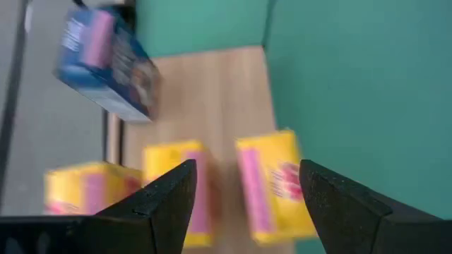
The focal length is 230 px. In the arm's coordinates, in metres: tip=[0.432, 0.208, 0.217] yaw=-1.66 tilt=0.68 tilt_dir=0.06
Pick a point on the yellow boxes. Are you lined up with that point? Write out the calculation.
Yellow boxes: at (272, 185)
Where the gripper would land, going straight down: (251, 179)
Error right in the picture ~ 0.013 m
Error up in the picture ~ -0.004 m
Picture right, in the arm's axes = (cos(yaw), sin(yaw)) = (cos(-1.66), sin(-1.66)) = (-0.089, -0.996)
Picture up, in the arm's axes = (-sin(yaw), cos(yaw)) = (0.996, -0.089)
Move = error right * picture right + error up * picture up = 0.013 * (-0.089, -0.996) + (-0.004) * (0.996, -0.089) = (-0.005, -0.013) m
Goal = tip + move = (0.432, 0.208) + (-0.005, -0.013) = (0.427, 0.195) m
Distance to move = sqrt((-0.005)**2 + (-0.013)**2) = 0.014 m
Lined up (within 0.02 m)? 0.014 < 0.02, so yes
